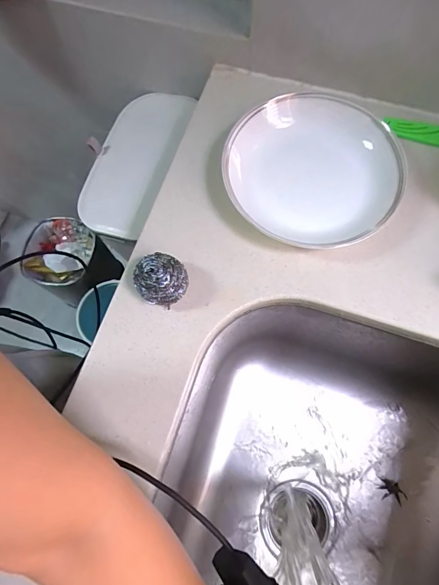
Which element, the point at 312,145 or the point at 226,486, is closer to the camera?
the point at 312,145

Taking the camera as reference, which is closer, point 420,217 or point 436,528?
point 420,217

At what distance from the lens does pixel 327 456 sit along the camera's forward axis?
544mm

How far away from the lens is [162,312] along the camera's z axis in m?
0.371

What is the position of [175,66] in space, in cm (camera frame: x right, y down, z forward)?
(-6.9, -36.1, 54.0)

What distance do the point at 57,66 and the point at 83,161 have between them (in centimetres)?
33.0

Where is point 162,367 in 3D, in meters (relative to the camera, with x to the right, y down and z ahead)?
(-0.060, 0.079, 0.355)

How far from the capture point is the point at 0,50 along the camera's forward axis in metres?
0.557

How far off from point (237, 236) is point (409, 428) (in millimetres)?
420

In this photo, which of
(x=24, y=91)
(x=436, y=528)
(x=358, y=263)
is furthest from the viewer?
(x=24, y=91)

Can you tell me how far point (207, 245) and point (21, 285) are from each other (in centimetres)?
111.0

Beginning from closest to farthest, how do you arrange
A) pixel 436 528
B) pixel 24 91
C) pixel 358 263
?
pixel 358 263
pixel 436 528
pixel 24 91

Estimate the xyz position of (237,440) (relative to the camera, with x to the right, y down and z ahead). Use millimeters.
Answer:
(28, 240, 549)

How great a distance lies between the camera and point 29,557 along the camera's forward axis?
18.4 centimetres

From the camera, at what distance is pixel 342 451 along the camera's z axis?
1.790 ft

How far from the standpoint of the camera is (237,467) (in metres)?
0.540

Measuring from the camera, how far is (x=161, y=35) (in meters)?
0.464

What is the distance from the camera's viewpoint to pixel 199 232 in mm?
402

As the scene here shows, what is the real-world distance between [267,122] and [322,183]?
10.0 cm

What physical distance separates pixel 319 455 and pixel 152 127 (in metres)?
0.578

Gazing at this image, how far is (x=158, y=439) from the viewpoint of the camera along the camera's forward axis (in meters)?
0.333

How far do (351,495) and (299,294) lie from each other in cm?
36.8

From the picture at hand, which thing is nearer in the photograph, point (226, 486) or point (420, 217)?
point (420, 217)
